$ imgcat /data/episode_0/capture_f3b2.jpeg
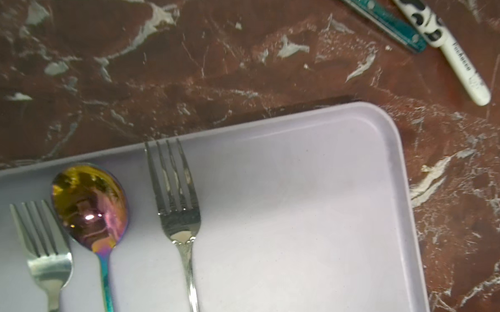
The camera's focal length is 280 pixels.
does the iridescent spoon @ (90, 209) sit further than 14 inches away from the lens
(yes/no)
No
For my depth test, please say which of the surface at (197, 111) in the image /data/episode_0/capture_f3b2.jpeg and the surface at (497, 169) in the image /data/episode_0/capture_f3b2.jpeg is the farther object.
The surface at (497, 169) in the image /data/episode_0/capture_f3b2.jpeg
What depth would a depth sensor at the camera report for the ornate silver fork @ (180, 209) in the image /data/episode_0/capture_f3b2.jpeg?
~7.7 inches
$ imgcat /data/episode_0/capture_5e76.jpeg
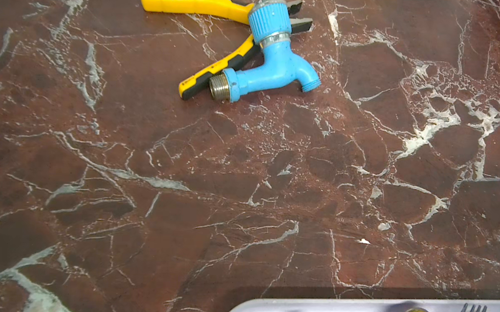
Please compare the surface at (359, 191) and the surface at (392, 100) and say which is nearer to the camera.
The surface at (359, 191)
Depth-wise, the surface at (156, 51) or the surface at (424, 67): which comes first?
The surface at (156, 51)
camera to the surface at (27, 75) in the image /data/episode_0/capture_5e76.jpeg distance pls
~10.5 inches
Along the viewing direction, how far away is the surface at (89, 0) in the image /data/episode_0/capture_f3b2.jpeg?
~8.0 inches
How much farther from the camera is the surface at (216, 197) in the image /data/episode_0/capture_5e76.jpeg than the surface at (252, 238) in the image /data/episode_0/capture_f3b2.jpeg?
1.6 inches
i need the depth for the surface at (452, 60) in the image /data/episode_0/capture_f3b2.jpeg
~9.2 inches
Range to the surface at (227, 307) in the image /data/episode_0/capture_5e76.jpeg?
~8.2 inches
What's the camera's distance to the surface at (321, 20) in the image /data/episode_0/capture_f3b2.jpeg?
~9.0 inches
